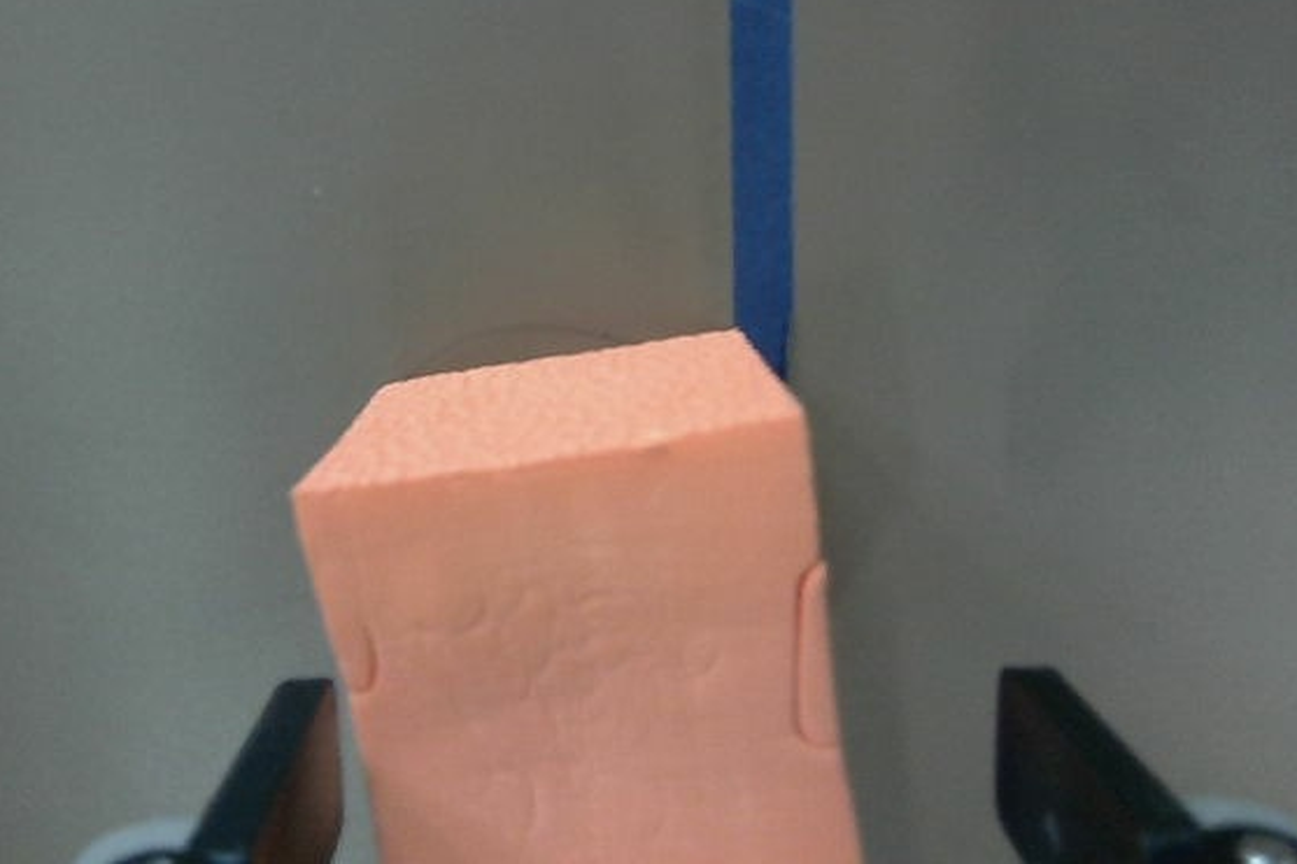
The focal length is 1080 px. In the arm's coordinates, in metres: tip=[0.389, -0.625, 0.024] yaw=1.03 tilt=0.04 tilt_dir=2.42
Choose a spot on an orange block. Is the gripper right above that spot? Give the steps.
Orange block: at (562, 550)
Spot straight below the gripper: (660, 698)
Error right in the image ≈ -0.013 m
Error up in the image ≈ 0.033 m
Image right, in the arm's axes = (cos(yaw), sin(yaw)) = (cos(1.03), sin(1.03)) = (0.515, 0.857)
Image up, in the arm's axes = (-sin(yaw), cos(yaw)) = (-0.857, 0.515)
Move = error right * image right + error up * image up = -0.013 * (0.515, 0.857) + 0.033 * (-0.857, 0.515) = (-0.035, 0.006) m
Goal = tip + move = (0.389, -0.625) + (-0.035, 0.006) = (0.354, -0.619) m
Distance to move = sqrt((-0.035)^2 + 0.006^2) = 0.036 m
Lined up (within 0.02 m)? 0.036 >= 0.02, so no
